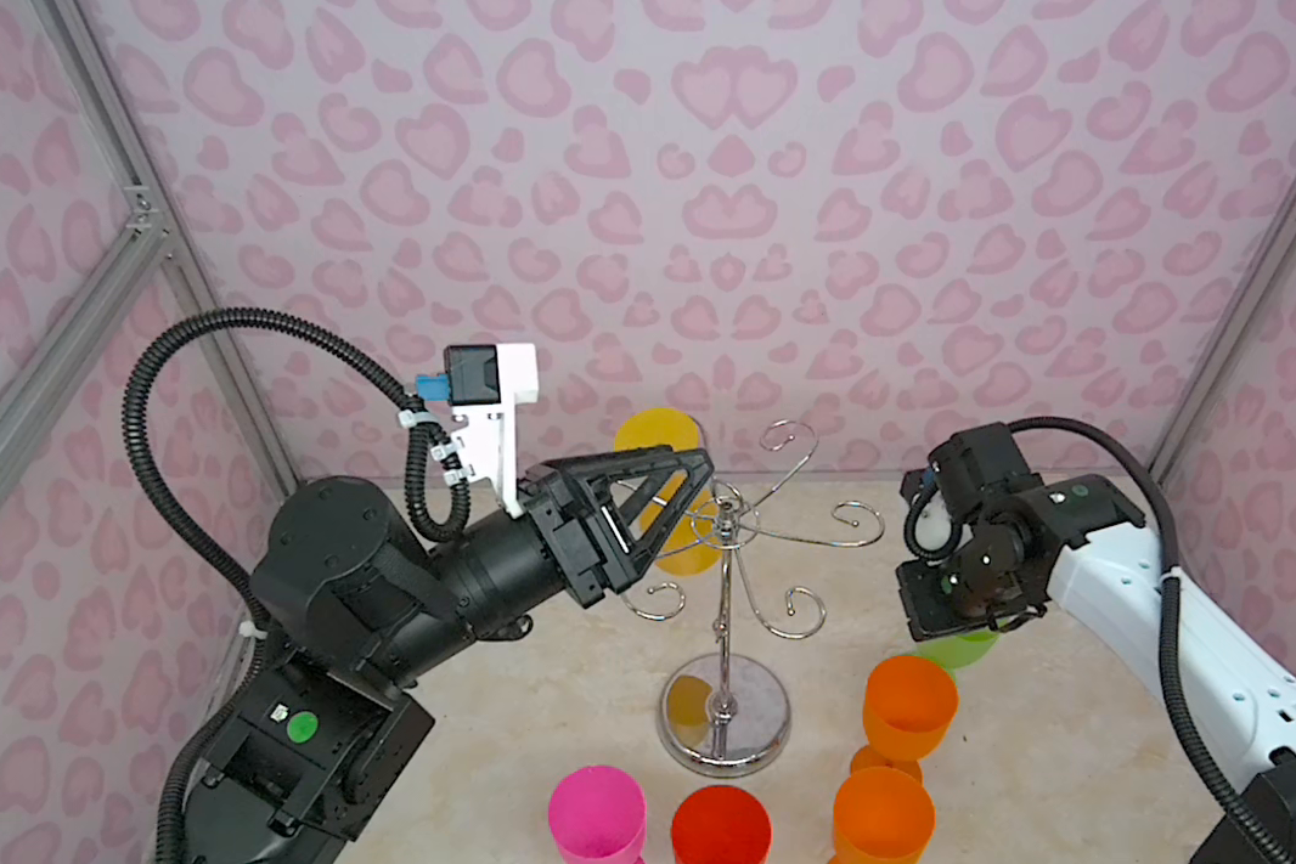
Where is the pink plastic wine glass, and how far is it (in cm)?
(599, 819), 79.3 cm
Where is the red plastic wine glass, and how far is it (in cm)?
(721, 836), 76.1 cm
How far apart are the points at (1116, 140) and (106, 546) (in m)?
1.089
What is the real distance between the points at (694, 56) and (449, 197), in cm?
29.2
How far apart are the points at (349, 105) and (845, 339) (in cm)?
59.4
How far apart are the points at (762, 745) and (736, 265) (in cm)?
53.5
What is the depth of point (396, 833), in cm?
92.0
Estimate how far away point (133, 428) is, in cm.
42.7
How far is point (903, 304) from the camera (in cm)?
106.9
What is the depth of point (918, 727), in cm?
81.5
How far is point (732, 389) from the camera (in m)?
1.161
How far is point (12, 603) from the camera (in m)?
0.781
